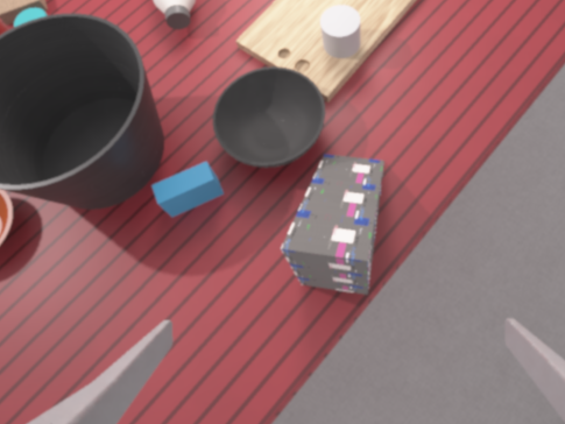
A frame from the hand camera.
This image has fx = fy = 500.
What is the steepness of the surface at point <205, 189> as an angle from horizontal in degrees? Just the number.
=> 89
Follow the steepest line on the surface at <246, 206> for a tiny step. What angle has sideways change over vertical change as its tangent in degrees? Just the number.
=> 90
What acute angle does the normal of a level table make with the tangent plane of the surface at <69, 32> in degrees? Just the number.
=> 12
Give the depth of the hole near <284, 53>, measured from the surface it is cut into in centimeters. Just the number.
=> 0.8
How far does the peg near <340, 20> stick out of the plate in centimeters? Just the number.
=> 4.0
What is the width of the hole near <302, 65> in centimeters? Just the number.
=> 1.9
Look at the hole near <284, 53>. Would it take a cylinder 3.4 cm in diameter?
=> no
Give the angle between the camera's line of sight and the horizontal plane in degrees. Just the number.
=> 68
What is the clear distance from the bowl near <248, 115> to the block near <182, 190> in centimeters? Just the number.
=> 2.2
